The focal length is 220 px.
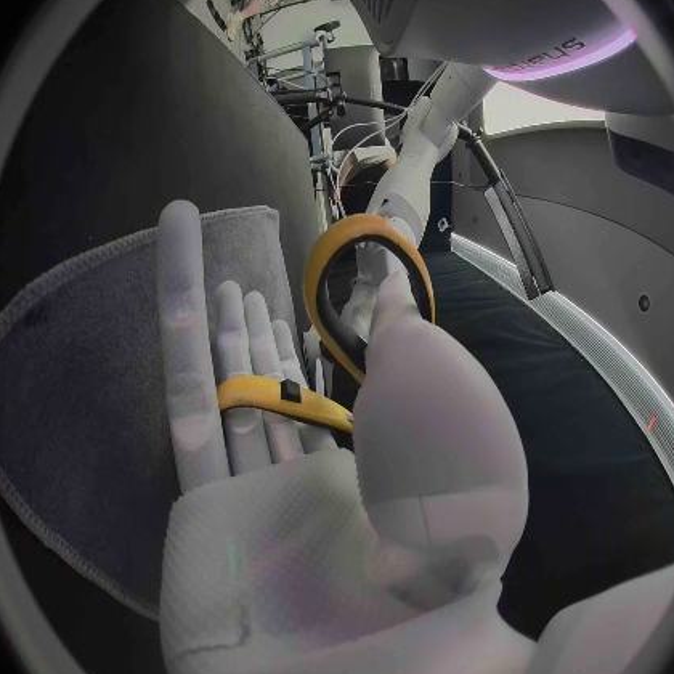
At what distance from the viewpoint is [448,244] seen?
241.5 centimetres

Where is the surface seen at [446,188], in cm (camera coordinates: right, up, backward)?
(133.4, 148.7, -222.7)

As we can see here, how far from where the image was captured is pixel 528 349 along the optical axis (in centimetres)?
108.1

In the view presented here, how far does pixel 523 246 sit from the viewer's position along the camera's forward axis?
53.7 centimetres

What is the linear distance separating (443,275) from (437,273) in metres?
0.068

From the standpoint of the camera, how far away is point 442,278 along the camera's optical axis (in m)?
1.902

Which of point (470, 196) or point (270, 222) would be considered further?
point (470, 196)

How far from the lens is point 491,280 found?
175.5 cm

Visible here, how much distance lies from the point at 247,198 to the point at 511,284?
2.104 meters

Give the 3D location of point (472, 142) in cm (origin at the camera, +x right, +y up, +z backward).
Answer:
(46.8, 56.0, -55.5)

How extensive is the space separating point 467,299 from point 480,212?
0.879 metres

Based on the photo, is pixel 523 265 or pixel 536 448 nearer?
pixel 523 265

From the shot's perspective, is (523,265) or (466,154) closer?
(523,265)

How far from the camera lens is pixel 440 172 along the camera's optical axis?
85.69 inches

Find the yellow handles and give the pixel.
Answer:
[349, 307]

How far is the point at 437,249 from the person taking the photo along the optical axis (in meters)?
2.473

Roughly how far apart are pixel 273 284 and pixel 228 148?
0.459 feet

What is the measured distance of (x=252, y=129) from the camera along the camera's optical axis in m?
0.216
